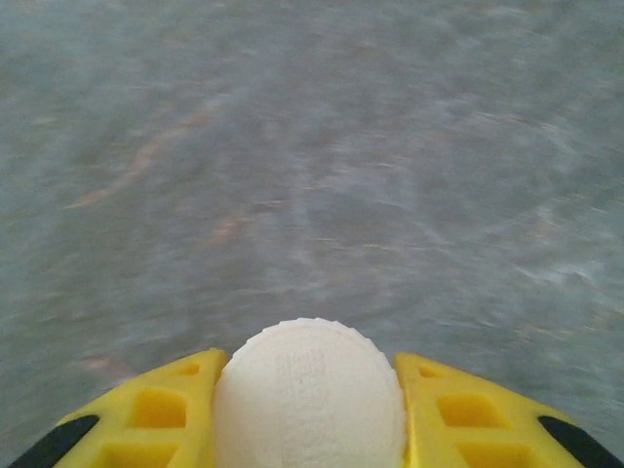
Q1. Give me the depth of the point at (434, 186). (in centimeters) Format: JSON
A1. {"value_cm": 21.2}

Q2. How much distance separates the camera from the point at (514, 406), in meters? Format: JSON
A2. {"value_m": 0.067}

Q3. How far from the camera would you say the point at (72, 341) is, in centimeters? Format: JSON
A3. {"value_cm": 31.0}

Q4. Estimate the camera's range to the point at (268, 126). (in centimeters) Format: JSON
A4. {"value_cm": 27.0}

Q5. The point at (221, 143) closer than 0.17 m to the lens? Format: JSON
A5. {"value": false}

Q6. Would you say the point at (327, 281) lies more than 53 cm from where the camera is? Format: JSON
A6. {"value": false}

